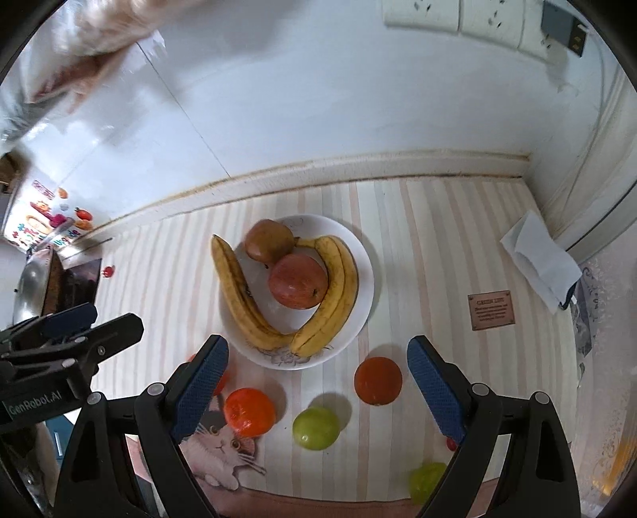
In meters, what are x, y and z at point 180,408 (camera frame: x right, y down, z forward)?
(-0.045, 0.045, 0.063)

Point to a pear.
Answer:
[269,240]

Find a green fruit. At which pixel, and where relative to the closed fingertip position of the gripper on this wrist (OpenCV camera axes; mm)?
(315, 427), offset (-1, 126, 91)

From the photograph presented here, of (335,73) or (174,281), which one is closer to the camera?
(335,73)

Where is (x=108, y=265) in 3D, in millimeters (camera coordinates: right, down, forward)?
(-525, -15, 457)

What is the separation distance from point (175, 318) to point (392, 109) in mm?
454

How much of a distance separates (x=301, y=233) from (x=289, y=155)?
0.127 metres

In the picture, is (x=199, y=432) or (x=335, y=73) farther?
(x=199, y=432)

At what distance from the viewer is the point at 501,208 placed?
311mm

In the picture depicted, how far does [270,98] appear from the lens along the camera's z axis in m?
0.248

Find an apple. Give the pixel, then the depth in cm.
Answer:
(297, 281), 26.7 cm

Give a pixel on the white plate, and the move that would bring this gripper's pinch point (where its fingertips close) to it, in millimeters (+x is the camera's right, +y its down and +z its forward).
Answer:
(364,255), offset (59, -56, 171)

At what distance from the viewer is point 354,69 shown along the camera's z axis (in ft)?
0.689

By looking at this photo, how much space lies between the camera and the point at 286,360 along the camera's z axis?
280mm

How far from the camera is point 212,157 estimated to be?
1.100ft

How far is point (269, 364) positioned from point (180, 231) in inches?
12.73

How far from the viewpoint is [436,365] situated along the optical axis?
0.082 meters

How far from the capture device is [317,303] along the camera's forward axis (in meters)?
0.282

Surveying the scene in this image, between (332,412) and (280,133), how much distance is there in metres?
0.373

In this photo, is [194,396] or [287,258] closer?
[194,396]

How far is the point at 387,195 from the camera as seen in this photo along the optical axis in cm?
35.9
